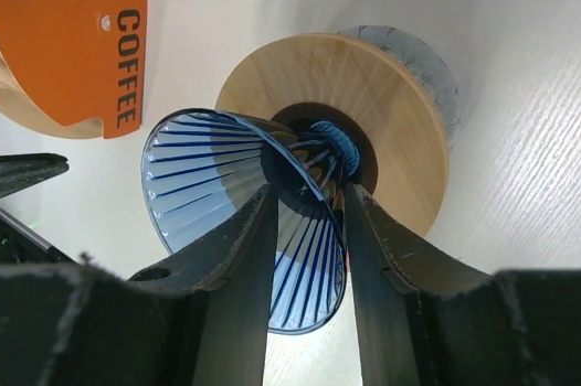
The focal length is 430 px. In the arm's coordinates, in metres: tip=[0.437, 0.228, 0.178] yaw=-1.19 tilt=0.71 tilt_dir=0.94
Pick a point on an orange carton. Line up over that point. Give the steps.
Orange carton: at (52, 51)
Where the gripper would land: (323, 180)
Error right in the picture ≈ -0.217 m
Error up in the picture ≈ 0.035 m
Picture right, in the arm's axes = (cos(yaw), sin(yaw)) = (cos(-1.19), sin(-1.19)) = (0.372, -0.928)
Picture up, in the arm's axes = (-sin(yaw), cos(yaw)) = (0.928, 0.372)
Move = error right × picture right + error up × picture up = -0.217 × (0.372, -0.928) + 0.035 × (0.928, 0.372) = (-0.048, 0.214) m
Target = tip + move = (0.437, 0.228) + (-0.048, 0.214) = (0.389, 0.442) m
Length of the move = √((-0.048)² + 0.214²) = 0.219 m
Lined up to begin with (within 0.02 m)? 0.219 ≥ 0.02, so no
